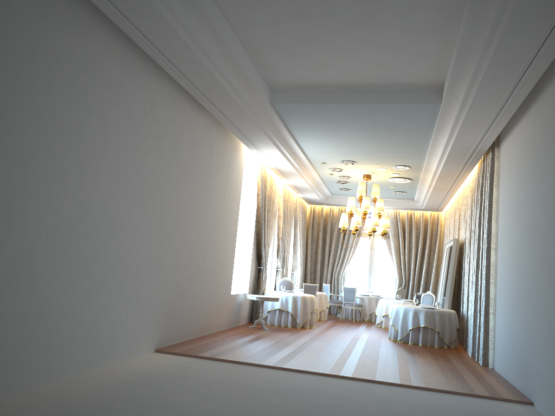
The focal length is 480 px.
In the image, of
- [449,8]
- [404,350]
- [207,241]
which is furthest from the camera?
[404,350]

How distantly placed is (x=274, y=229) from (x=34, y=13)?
979cm

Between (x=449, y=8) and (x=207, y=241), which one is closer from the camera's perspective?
(x=449, y=8)

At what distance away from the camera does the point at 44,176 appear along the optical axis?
492 centimetres

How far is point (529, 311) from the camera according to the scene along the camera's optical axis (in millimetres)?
6638

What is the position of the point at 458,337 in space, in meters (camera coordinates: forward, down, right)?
(12.08, 3.26, 4.56)

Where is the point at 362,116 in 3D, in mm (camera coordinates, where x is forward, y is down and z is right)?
(8776, -1677, 1559)

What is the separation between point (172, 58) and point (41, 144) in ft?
7.48

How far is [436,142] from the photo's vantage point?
977 centimetres

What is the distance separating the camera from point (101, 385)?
527cm

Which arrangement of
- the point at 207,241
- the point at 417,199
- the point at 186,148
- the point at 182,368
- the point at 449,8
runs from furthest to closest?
the point at 417,199 → the point at 207,241 → the point at 186,148 → the point at 182,368 → the point at 449,8

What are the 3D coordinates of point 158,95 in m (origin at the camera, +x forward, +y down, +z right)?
(7.13, -1.67, -1.77)

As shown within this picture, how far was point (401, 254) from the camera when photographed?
17594 millimetres

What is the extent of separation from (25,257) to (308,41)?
4.47 m

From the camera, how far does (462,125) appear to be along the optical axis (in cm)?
803

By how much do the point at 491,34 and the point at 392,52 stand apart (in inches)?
67.8

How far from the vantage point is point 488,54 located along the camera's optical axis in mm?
5628

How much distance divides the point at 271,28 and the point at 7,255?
4192 mm

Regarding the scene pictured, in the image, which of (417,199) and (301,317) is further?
(417,199)

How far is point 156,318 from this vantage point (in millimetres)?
7487

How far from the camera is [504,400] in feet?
20.7

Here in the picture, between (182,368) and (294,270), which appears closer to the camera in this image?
(182,368)

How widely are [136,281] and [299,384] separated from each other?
2677 mm
